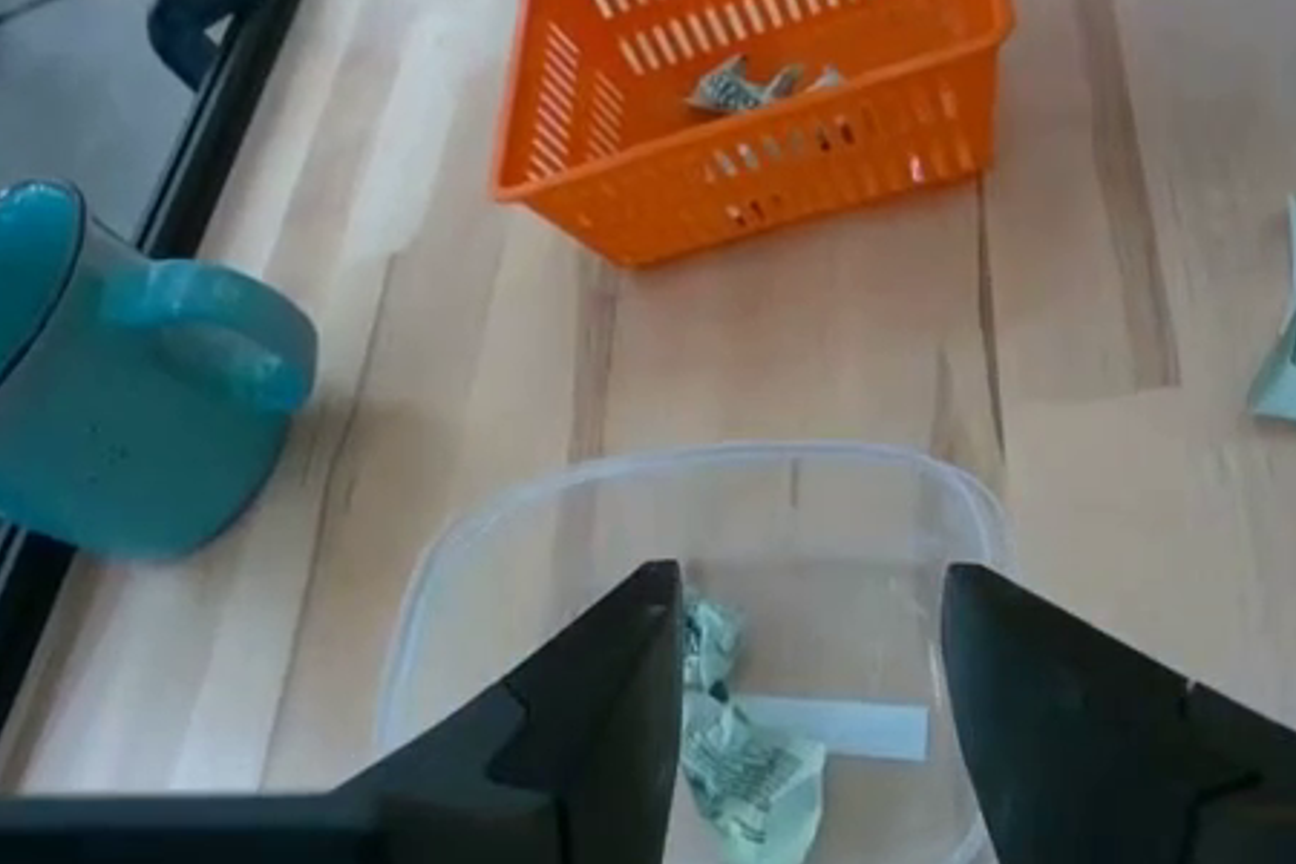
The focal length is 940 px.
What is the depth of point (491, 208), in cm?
36.4
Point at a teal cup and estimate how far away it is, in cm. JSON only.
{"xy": [67, 387], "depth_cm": 27.7}
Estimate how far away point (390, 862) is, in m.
0.035
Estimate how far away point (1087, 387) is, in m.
0.236
